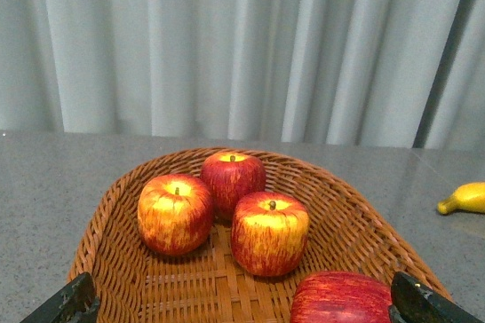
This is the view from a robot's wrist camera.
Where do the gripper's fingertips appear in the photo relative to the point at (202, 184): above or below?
Below.

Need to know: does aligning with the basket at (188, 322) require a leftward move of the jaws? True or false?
True.

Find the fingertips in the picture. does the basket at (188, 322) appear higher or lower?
Lower.

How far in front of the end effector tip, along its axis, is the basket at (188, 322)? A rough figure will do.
4 in.

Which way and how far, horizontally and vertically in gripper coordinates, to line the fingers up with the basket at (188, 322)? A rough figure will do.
1 in left, 5 in down.

